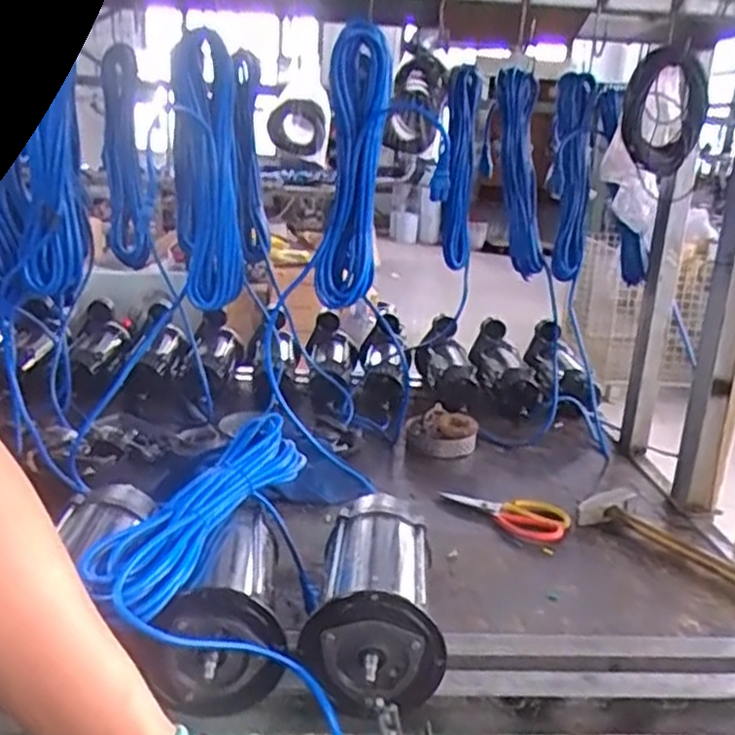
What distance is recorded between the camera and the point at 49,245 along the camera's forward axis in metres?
0.955

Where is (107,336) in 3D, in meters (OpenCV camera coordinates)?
(-0.563, -0.066, 1.631)

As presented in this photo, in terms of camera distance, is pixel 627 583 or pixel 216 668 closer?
pixel 216 668

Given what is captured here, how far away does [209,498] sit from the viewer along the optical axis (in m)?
0.828

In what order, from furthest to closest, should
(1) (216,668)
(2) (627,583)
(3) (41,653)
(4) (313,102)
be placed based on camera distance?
(4) (313,102), (2) (627,583), (1) (216,668), (3) (41,653)

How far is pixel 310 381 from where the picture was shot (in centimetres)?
158.1

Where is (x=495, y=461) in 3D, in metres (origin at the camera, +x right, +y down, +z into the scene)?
(0.235, 0.172, 1.383)

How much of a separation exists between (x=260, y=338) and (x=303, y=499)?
55.6 cm

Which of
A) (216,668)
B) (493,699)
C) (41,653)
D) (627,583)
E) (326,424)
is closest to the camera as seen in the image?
(41,653)

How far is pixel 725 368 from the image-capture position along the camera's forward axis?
113.4 cm

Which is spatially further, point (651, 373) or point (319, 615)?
point (651, 373)

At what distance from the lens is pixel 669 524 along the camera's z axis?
115.2 cm

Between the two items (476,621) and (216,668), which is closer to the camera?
(216,668)

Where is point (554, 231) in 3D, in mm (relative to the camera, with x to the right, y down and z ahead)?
(336, -244, 1354)

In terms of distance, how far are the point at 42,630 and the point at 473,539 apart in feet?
2.469

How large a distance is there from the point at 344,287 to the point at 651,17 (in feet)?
1.772

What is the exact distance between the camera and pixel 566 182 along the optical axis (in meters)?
1.271

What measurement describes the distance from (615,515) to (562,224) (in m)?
0.513

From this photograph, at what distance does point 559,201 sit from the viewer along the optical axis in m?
1.320

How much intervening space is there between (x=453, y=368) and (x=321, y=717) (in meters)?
0.952

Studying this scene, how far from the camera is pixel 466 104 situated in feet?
4.055

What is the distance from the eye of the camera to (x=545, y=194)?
1.354 meters

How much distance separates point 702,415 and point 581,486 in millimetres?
223
